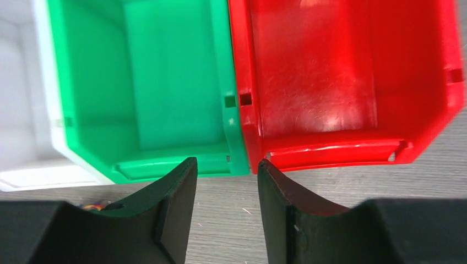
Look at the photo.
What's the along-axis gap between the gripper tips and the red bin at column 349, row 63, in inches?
Roughly 3.7 in
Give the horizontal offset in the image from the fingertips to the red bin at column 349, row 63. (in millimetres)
105 mm right
